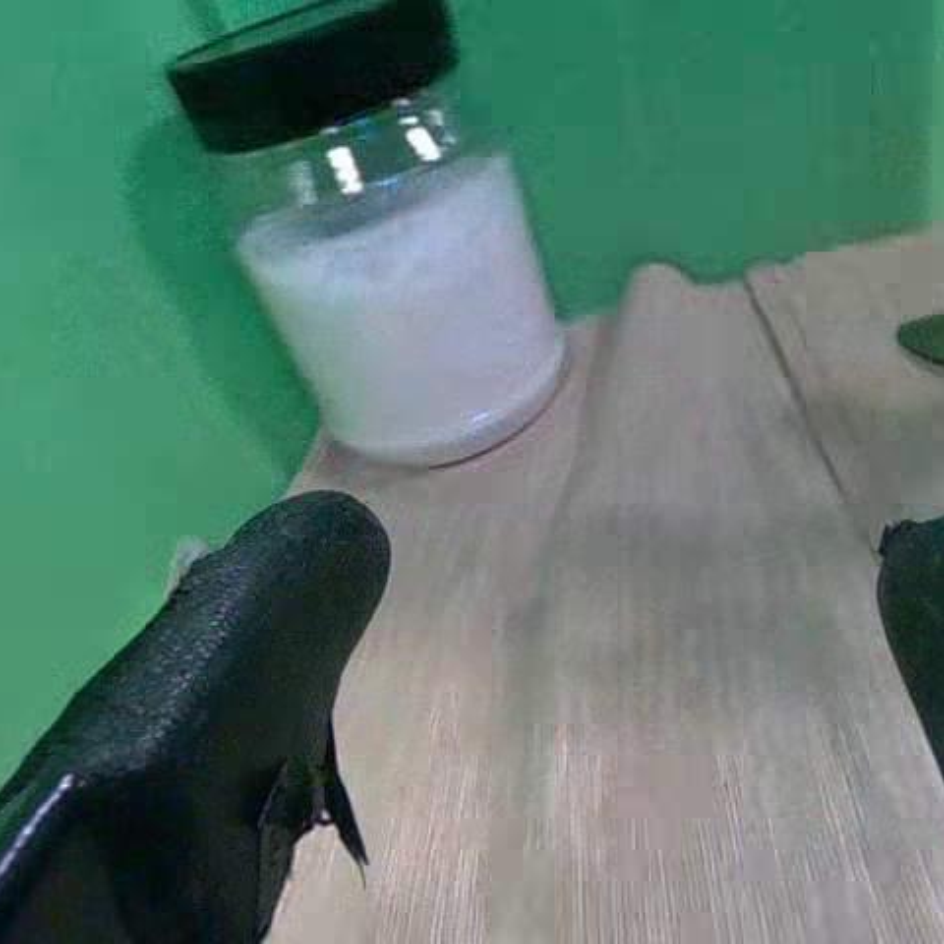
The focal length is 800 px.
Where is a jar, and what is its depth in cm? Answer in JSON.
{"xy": [386, 246], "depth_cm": 27.4}
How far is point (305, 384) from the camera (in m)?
0.323
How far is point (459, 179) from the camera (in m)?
0.285
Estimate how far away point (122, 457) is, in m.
0.258
